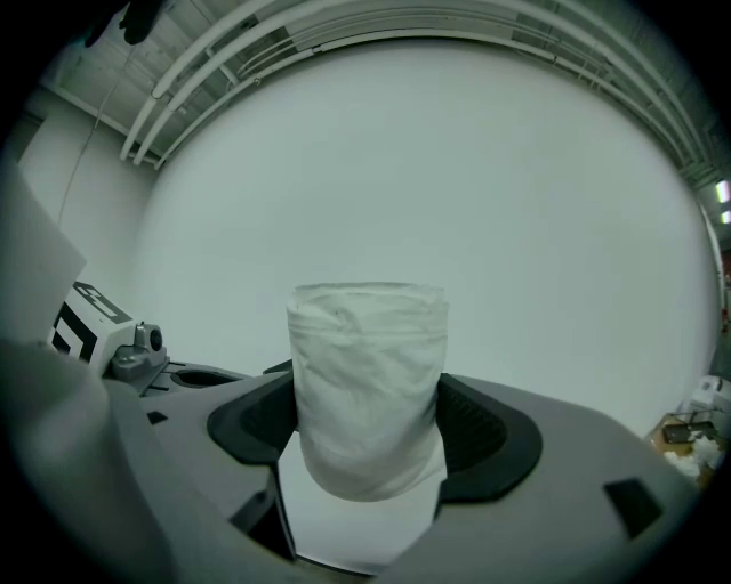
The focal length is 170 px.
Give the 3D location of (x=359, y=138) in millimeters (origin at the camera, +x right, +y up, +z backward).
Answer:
(-18, 364, -335)

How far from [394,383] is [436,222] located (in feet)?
0.943

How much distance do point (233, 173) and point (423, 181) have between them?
0.581 meters

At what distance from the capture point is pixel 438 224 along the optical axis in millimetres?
277

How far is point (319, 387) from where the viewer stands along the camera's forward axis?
2.43 inches

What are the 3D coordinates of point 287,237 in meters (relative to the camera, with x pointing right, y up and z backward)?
(-0.166, 0.109, -0.333)

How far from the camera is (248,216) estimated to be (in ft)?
1.193

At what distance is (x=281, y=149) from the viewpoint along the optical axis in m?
0.382

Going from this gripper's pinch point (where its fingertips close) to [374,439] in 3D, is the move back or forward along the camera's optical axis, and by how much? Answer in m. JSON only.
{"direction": "back", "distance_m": 0.047}

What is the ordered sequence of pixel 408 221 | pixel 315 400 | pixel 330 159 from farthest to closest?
pixel 330 159
pixel 408 221
pixel 315 400

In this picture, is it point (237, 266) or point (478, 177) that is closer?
point (478, 177)

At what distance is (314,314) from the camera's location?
0.210 ft

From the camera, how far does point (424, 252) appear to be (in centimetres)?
27.6

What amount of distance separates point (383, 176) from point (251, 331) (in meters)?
0.424

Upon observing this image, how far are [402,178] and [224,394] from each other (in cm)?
38.1

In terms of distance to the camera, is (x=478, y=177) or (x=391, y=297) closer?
(x=391, y=297)

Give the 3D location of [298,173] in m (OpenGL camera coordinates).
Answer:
(-0.163, 0.279, -0.352)

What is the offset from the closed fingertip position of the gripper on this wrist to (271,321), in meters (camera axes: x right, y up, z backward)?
(-0.185, -0.009, -0.212)

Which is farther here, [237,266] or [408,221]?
[237,266]

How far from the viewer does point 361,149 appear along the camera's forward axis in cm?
32.9

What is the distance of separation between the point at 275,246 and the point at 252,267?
0.240 feet

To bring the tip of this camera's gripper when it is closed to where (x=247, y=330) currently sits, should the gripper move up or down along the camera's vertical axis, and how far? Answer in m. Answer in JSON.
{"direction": "down", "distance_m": 0.035}

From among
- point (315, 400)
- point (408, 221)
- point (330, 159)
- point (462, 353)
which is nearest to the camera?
point (315, 400)

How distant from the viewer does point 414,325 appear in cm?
6.5

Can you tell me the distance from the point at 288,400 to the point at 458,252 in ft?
0.970

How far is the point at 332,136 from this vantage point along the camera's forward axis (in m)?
0.353

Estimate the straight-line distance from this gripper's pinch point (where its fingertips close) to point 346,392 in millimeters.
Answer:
50
